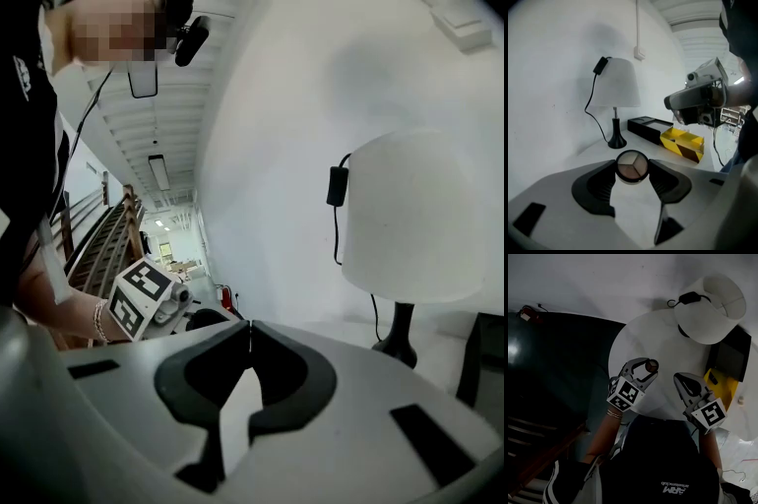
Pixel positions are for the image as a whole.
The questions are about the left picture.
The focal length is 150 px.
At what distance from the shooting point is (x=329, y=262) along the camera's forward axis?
442 mm

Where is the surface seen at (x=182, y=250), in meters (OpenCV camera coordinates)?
(-2.286, -0.040, 4.601)

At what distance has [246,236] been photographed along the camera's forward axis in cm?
102.0

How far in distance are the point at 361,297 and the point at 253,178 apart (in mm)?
714

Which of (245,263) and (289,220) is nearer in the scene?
(289,220)

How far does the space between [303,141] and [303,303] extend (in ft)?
2.053

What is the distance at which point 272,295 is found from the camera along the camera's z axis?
0.863m

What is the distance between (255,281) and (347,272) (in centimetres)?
89.6

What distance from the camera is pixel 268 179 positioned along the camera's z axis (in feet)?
2.054

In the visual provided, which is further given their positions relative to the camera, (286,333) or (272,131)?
(272,131)

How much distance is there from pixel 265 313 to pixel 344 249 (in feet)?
3.150

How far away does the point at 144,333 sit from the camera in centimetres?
13.8

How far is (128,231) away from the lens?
2.026 metres

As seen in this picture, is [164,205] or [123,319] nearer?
[123,319]

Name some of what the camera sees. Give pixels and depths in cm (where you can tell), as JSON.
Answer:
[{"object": "wall", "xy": [265, 148], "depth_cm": 57.4}, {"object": "lampshade", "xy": [413, 216]}]

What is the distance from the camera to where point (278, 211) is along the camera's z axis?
0.619m

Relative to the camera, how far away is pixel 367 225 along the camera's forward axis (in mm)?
144

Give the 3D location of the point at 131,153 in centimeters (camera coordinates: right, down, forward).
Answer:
(-176.0, -142.5, 152.6)
